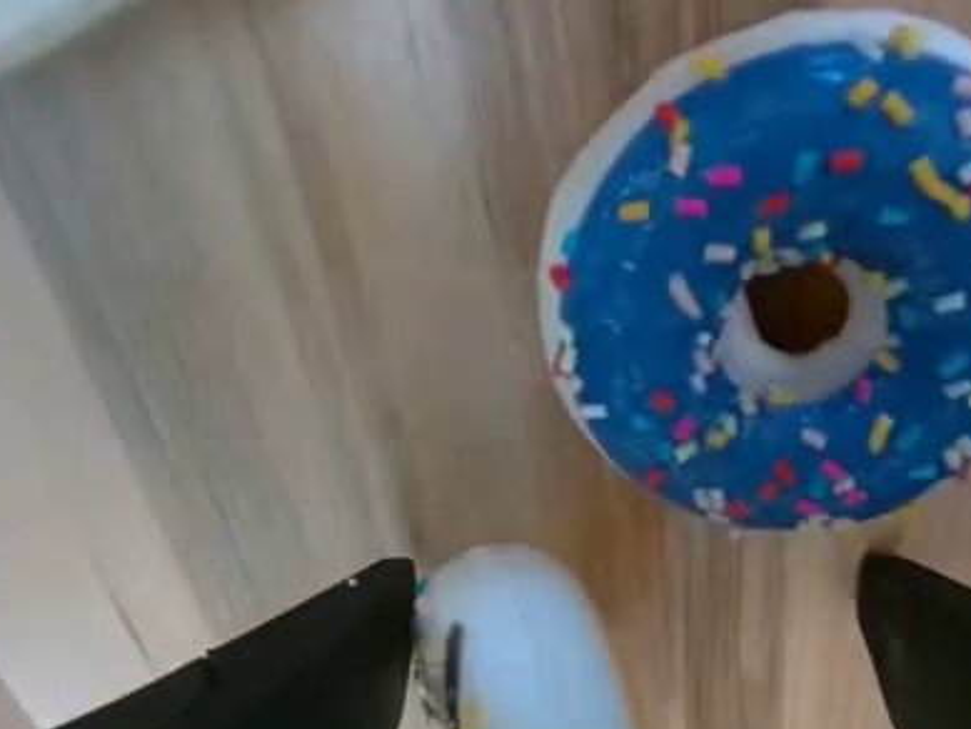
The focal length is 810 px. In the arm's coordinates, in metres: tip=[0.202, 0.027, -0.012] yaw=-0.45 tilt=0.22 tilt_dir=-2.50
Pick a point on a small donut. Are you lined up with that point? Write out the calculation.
Small donut: at (530, 725)
Going straight down, the gripper lands at: (650, 583)
Offset right in the image: about -0.014 m
Offset up in the image: about -0.006 m
Image right, in the arm's axes = (cos(yaw), sin(yaw)) = (cos(-0.45), sin(-0.45)) = (0.900, -0.435)
Image up, in the arm's axes = (-sin(yaw), cos(yaw)) = (0.435, 0.900)
Move = offset right * image right + offset up * image up = -0.014 * (0.900, -0.435) + (-0.006) * (0.435, 0.900) = (-0.015, 0.001) m
New position = tip + move = (0.202, 0.027) + (-0.015, 0.001) = (0.187, 0.028) m
Distance to move = sqrt((-0.015)^2 + 0.001^2) = 0.015 m
Lined up (within 0.02 m)? 0.015 < 0.02, so yes
